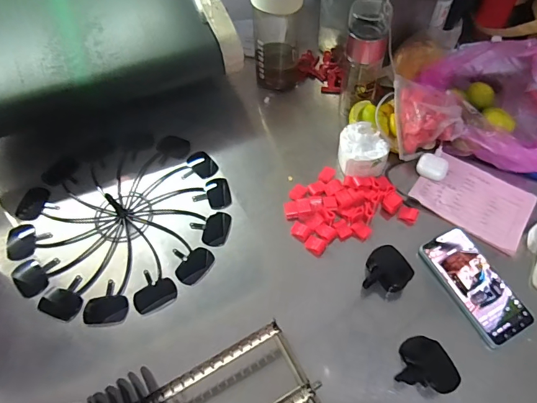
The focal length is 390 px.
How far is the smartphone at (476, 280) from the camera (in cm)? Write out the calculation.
Edge pixels: (436, 237), (516, 335)
Actual size across the line of sight ≈ 17.8 cm
Size in the image = √((516 - 436)² + (335 - 237)²) = 127 px
Distance from the camera = focal length · actual size / size in the image = 390 · 17.8 / 127 = 54.7 cm
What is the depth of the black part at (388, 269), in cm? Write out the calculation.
Edge pixels: (365, 271), (414, 271)
Actual size across the line of sight ≈ 6.9 cm
Size in the image = 414 - 365 = 49 px
Distance from the camera = focal length · actual size / size in the image = 390 · 6.9 / 49 = 54.9 cm
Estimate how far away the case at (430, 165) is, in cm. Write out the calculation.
Edge pixels: (417, 160), (447, 172)
Actual size across the line of sight ≈ 5.4 cm
Size in the image = √((447 - 417)² + (172 - 160)²) = 32 px
Distance from the camera = focal length · actual size / size in the image = 390 · 5.4 / 32 = 65.8 cm
